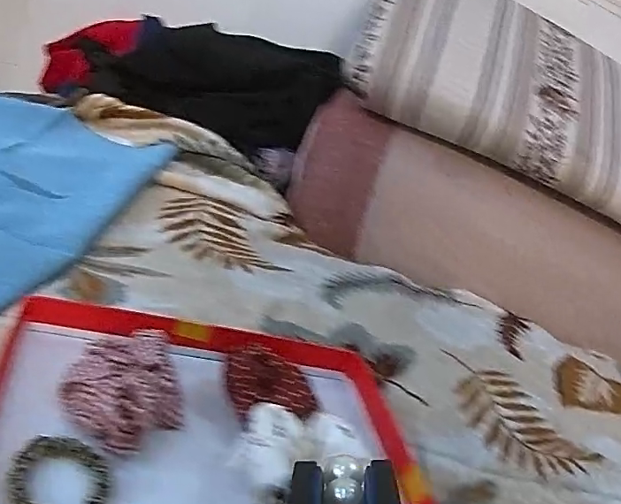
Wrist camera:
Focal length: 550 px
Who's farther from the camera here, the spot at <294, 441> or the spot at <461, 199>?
The spot at <461, 199>.
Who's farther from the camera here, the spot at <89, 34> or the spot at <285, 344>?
The spot at <89, 34>.
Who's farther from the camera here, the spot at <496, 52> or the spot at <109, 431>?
The spot at <496, 52>.
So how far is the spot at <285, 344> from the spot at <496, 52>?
20 inches.
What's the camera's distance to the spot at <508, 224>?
27 inches.
